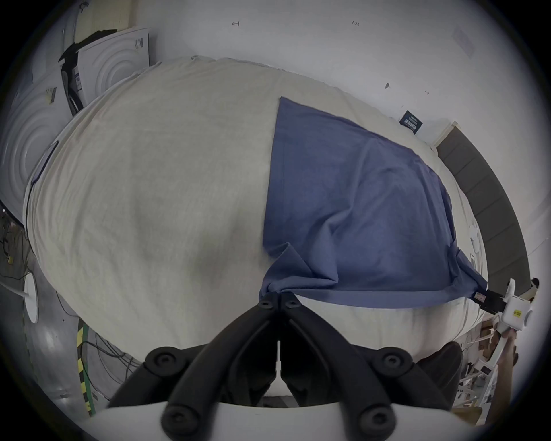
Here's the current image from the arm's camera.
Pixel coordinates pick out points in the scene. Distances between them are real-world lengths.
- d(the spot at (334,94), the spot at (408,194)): 54 cm
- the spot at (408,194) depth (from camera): 28 cm
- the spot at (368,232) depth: 21 cm
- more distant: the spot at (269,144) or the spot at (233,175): the spot at (269,144)
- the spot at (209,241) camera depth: 17 cm
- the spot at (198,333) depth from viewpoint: 13 cm
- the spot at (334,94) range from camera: 53 cm
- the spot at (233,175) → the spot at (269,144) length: 9 cm
